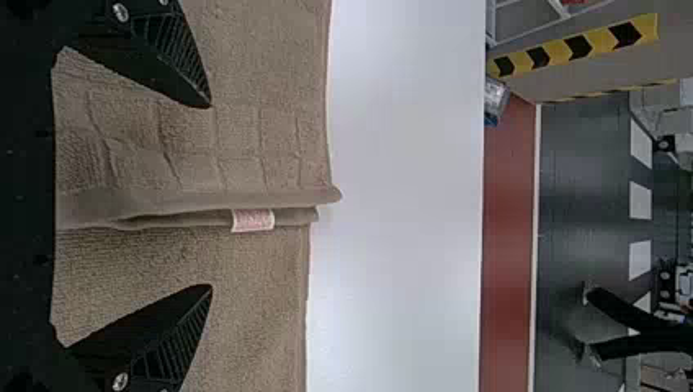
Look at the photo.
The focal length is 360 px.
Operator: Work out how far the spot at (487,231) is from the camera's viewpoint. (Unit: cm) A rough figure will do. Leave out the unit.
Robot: 227
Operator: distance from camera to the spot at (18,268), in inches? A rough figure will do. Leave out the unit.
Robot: 4
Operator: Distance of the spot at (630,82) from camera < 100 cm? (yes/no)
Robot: No
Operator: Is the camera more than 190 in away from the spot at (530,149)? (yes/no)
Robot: No
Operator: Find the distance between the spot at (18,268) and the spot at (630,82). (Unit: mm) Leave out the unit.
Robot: 2753
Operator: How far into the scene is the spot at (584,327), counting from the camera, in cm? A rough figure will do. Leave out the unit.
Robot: 359
